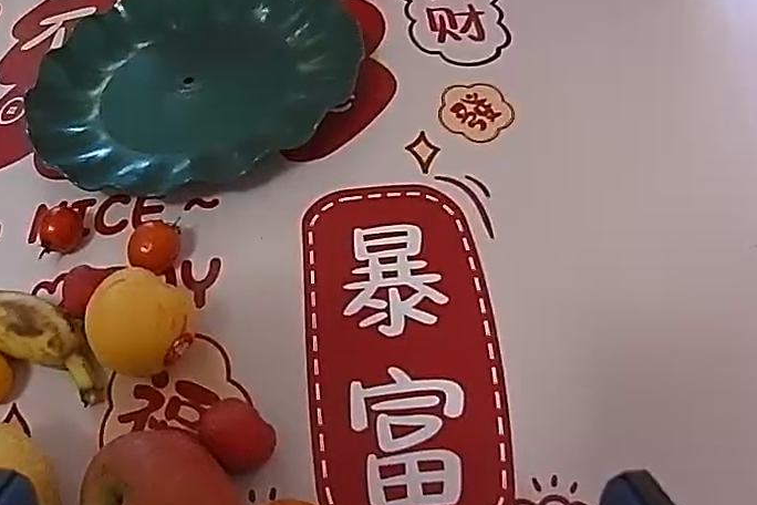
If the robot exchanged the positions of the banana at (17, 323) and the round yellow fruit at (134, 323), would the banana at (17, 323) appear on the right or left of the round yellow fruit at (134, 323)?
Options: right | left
right
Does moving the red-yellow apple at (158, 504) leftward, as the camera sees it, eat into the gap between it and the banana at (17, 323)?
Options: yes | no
yes
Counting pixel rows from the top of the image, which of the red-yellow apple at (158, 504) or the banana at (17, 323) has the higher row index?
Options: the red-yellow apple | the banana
the red-yellow apple
